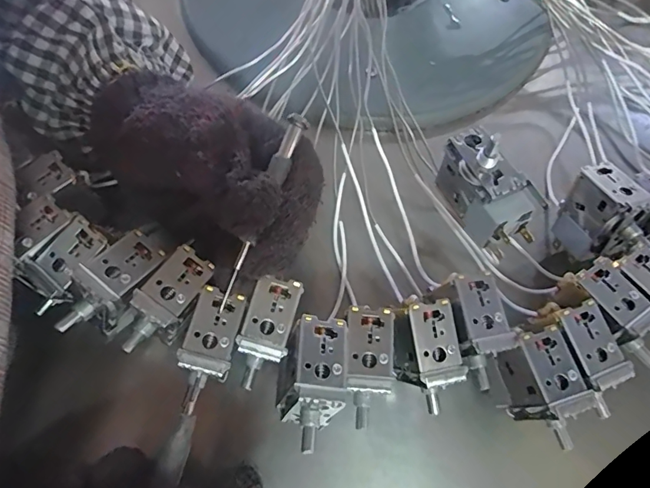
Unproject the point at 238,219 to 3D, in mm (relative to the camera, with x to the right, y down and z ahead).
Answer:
(-38, -11, 200)

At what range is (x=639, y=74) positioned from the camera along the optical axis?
0.359 metres

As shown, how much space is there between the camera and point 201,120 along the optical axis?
21.3 centimetres

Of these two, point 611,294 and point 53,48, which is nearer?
point 611,294

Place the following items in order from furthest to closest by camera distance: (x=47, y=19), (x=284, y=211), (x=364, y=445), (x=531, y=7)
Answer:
(x=364, y=445) → (x=531, y=7) → (x=47, y=19) → (x=284, y=211)

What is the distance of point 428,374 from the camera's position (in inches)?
8.22

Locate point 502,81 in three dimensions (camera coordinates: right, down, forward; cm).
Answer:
(13.3, -12.2, 34.5)

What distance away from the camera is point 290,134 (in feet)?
0.726

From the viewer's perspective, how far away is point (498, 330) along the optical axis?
21.5 cm

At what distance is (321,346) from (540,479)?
0.729 meters

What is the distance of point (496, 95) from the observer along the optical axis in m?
0.342

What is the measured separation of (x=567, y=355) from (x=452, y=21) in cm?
28.7

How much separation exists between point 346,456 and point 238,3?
2.330 feet

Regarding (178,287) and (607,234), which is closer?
(178,287)

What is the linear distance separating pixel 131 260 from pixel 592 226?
0.247 meters

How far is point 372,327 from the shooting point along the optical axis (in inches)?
8.40

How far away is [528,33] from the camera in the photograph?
371 millimetres

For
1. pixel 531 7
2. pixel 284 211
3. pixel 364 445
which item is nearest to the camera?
pixel 284 211

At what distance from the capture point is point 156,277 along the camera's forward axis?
0.217 metres

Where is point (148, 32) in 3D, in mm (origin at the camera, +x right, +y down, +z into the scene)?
(-103, -123, 267)

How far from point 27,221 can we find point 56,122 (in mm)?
69

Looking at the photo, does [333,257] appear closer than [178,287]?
No

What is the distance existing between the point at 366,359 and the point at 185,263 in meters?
0.098
